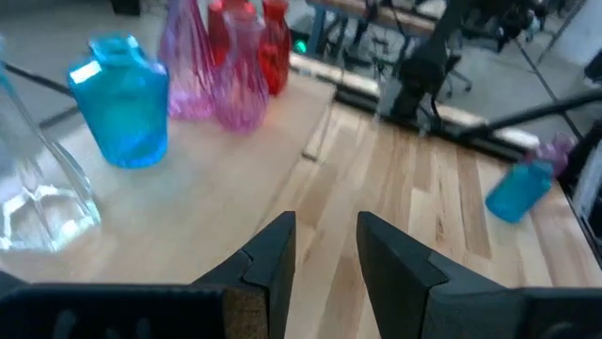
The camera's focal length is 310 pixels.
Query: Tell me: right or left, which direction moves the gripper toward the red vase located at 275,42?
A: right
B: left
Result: B
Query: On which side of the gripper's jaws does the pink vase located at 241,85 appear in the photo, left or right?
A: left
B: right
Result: A
